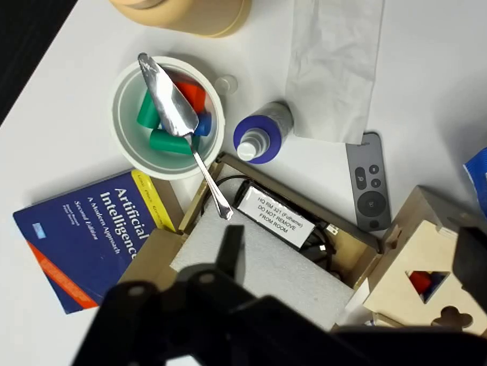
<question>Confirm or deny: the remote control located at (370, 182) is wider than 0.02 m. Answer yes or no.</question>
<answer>yes</answer>
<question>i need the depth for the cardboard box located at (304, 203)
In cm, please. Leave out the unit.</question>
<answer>54.2</answer>
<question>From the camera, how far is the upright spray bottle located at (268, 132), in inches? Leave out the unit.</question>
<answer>15.6</answer>
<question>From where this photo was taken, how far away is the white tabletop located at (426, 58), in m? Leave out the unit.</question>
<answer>0.479</answer>
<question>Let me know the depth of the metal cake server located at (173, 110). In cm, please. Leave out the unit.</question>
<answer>48.5</answer>
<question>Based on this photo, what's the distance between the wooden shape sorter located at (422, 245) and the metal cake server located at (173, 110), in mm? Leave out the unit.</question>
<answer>331</answer>
